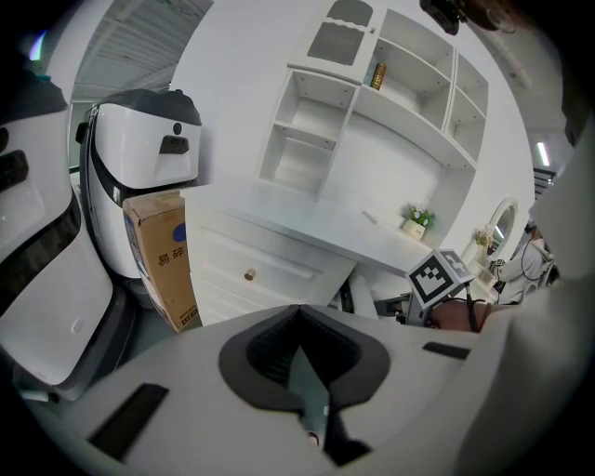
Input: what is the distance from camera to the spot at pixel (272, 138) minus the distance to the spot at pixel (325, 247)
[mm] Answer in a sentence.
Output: The gap is 262mm.
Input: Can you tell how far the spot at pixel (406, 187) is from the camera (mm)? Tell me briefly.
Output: Somewhere near 672mm.
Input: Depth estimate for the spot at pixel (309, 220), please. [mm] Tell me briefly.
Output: 309mm from the camera.
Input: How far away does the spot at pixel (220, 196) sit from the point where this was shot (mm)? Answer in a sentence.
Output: It's 269mm away.
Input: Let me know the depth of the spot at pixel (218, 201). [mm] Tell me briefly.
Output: Approximately 244mm.
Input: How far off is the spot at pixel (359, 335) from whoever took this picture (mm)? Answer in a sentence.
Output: Its depth is about 62mm.
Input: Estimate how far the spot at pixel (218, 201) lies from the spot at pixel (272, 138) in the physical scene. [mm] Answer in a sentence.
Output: It's about 436mm.
